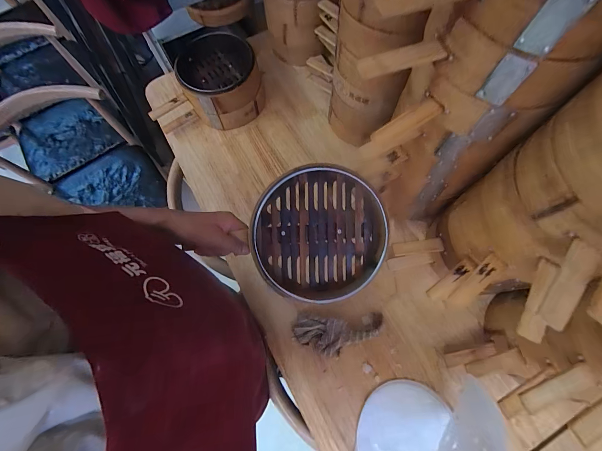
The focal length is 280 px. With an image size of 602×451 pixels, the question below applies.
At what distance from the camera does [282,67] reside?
0.823 metres

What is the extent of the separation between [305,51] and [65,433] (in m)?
0.863

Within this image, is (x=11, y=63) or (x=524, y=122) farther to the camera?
(x=11, y=63)

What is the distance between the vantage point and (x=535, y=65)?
27.1 cm

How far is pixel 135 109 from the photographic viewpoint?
1.308 metres

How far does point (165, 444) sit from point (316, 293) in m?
0.293

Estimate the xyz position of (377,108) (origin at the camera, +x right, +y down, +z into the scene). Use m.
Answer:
(0.159, -0.243, 0.581)

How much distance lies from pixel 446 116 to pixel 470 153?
7.3 cm

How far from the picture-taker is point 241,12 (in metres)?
0.781

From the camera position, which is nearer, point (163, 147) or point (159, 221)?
point (159, 221)

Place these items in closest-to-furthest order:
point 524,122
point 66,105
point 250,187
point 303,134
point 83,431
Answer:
point 83,431 → point 524,122 → point 250,187 → point 303,134 → point 66,105

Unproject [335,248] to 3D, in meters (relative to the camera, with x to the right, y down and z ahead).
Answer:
(0.052, 0.035, 0.429)

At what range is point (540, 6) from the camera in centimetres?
23.7

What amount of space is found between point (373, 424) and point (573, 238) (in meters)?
0.449

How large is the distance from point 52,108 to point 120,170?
41.7 centimetres

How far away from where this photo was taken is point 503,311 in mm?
535

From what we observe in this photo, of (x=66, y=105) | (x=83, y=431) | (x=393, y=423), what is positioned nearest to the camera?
(x=83, y=431)

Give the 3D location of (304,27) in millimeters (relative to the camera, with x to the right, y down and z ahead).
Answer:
(10, -500, 711)

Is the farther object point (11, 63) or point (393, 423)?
point (11, 63)

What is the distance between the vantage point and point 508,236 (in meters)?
0.377

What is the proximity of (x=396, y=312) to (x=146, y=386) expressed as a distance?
1.722 feet

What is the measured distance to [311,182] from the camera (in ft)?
1.348

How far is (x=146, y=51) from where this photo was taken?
5.213ft
